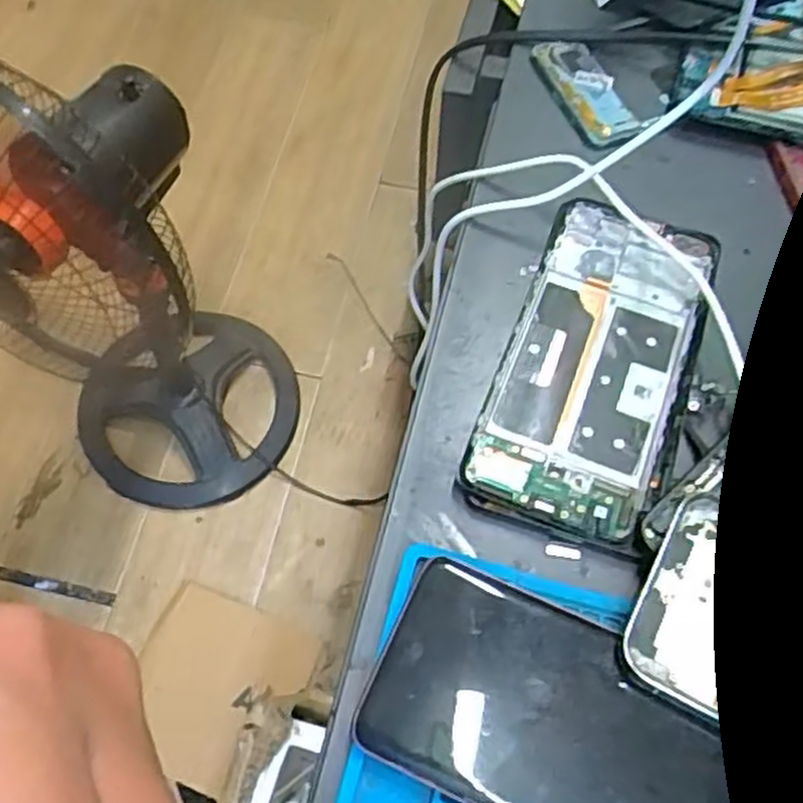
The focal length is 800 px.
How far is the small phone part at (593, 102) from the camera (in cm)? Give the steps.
Edges: (552, 42), (620, 143)
True size across the line of sight ≈ 6.2 cm
Apparent size = √((620 - 552)² + (143 - 42)²) = 122 px
Depth = focal length · true size / apparent size = 800 · 6.2 / 122 = 40.7 cm
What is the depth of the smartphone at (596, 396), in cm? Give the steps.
Edges: (614, 209), (494, 513)
True size across the line of sight ≈ 13.7 cm
Apparent size = √((614 - 494)² + (513 - 209)²) = 327 px
Depth = focal length · true size / apparent size = 800 · 13.7 / 327 = 33.5 cm
